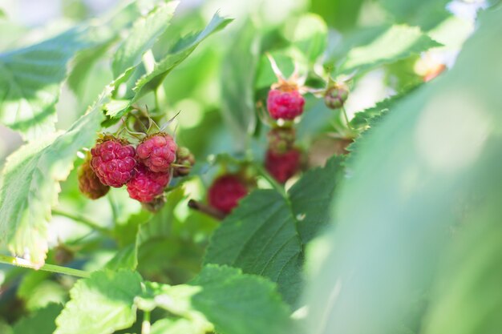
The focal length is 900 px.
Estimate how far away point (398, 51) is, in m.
0.380
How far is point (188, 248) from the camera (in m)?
0.445
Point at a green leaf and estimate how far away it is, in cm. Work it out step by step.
Pixel: (240, 82)
Opposite edges: (236, 145), (248, 18)
Apparent size = sqrt((248 - 236)^2 + (145 - 18)^2) = 128 px
Real size ≈ 6.5 cm
Depth = focal length * real size / apparent size = 900 * 6.5 / 128 = 45.7 cm
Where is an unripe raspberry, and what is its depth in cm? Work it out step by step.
Pixel: (113, 161)
Opposite edges: (106, 136), (120, 186)
Apparent size = sqrt((120 - 106)^2 + (186 - 136)^2) = 52 px
Real size ≈ 2.0 cm
Depth = focal length * real size / apparent size = 900 * 2.0 / 52 = 34.6 cm
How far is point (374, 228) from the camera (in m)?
0.240
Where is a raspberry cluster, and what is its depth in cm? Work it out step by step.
Pixel: (134, 167)
Opposite edges: (78, 175), (194, 159)
Apparent size = sqrt((194 - 78)^2 + (175 - 159)^2) = 117 px
Real size ≈ 4.5 cm
Depth = focal length * real size / apparent size = 900 * 4.5 / 117 = 34.6 cm
